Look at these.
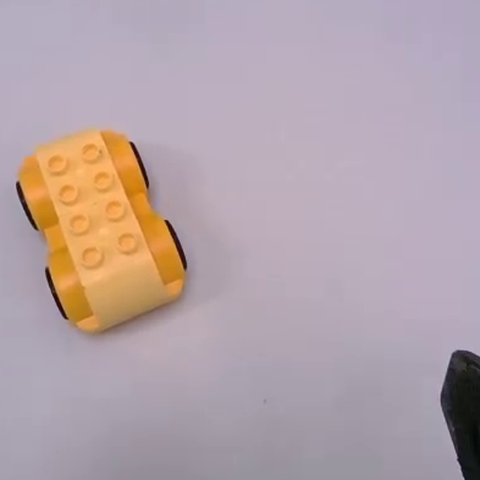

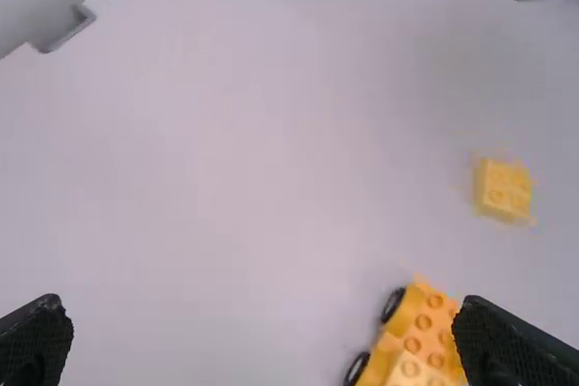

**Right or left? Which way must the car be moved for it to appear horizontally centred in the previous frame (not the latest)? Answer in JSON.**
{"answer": "right"}

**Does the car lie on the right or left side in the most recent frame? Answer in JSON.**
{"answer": "right"}

